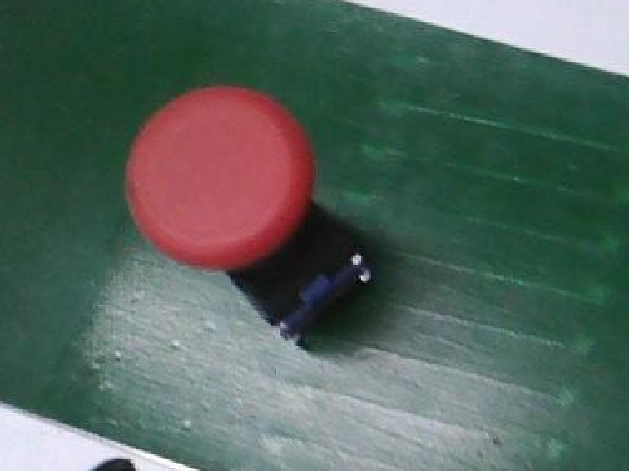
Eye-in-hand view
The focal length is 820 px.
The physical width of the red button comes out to 3.7 centimetres.
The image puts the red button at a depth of 16.3 centimetres.
